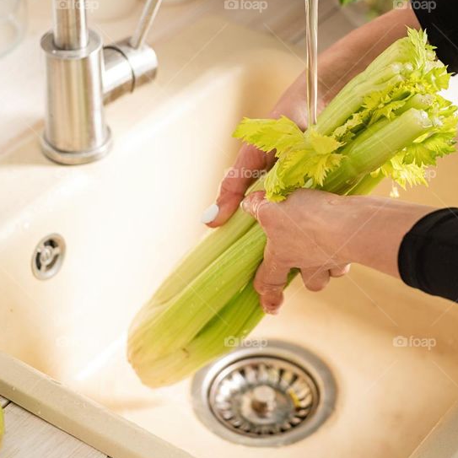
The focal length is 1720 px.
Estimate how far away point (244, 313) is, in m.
1.348
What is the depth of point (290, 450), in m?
1.372
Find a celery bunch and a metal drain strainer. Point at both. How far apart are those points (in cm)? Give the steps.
Celery bunch: at (313, 157), depth ≈ 121.5 cm
Metal drain strainer: at (265, 394), depth ≈ 143.6 cm
Offset across the image ≈ 20.8 cm
Depth offset = 143.6 - 121.5 = 22.1 cm
Total distance = √(offset across the image² + depth offset²) = √(20.8² + 22.1²) = 30.3 cm
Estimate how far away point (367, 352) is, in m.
1.467
